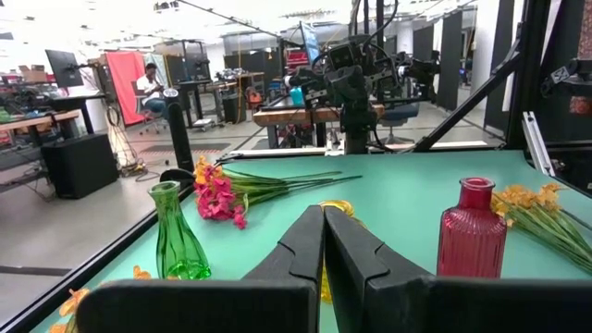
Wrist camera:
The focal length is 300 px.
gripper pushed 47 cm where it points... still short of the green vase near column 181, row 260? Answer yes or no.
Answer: no
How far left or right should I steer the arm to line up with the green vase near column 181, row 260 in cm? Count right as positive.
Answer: -15.7
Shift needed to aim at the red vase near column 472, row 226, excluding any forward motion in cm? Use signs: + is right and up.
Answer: 15.6, -9.3
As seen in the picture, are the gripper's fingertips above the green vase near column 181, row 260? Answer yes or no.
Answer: yes
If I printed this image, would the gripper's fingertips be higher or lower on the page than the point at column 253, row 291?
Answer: higher
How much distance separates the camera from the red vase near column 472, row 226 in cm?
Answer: 28.4
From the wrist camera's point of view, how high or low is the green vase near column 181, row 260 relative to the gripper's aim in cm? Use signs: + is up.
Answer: -18.0
